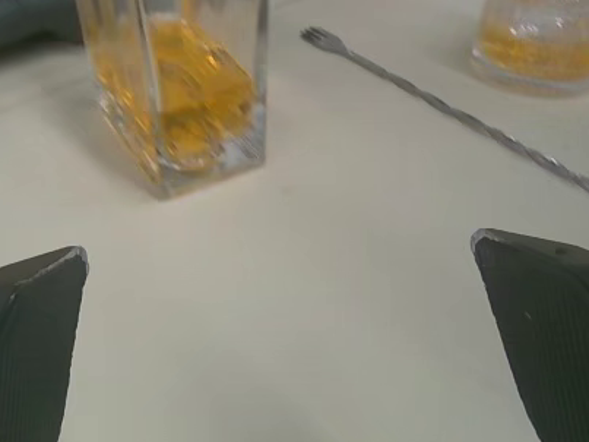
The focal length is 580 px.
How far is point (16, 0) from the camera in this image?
11.77 inches

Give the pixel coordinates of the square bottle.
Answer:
(177, 73)

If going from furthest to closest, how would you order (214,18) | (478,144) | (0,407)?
(478,144), (214,18), (0,407)

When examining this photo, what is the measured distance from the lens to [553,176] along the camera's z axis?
0.257m

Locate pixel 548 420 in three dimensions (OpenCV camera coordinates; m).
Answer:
(0.035, 0.028, 0.085)

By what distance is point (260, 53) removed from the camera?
22.7 cm

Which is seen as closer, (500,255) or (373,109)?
(500,255)

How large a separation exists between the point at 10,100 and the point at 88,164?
0.263ft

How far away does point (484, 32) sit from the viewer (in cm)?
31.3

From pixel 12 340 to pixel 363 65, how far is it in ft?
0.950

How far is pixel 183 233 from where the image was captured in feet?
0.731

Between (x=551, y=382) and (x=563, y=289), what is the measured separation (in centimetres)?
1.4

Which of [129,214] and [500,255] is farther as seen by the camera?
[129,214]

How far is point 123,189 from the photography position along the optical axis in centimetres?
24.1

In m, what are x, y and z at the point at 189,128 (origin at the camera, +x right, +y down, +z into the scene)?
(-0.042, -0.037, 0.226)

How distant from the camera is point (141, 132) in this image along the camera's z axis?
0.769 feet

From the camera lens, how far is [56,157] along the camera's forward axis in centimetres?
25.6

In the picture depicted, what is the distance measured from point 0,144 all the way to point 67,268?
0.208m
